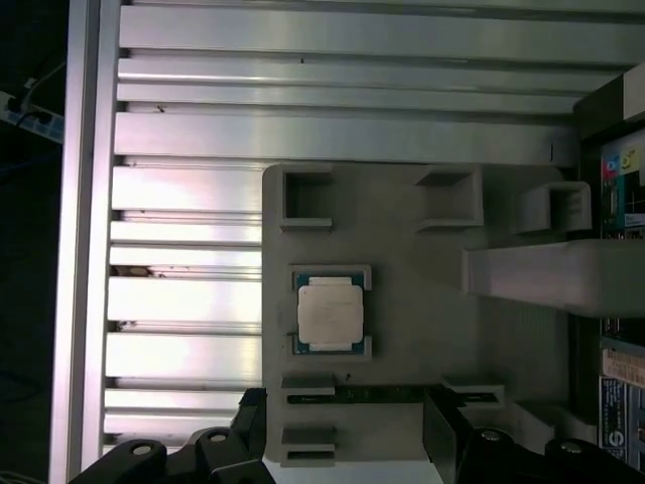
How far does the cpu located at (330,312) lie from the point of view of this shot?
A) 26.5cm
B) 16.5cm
A) 26.5cm
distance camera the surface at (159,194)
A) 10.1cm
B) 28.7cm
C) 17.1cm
B) 28.7cm
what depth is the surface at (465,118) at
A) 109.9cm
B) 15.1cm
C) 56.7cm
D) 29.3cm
D) 29.3cm
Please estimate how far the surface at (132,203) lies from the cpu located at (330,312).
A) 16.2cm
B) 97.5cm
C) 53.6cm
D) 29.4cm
A) 16.2cm
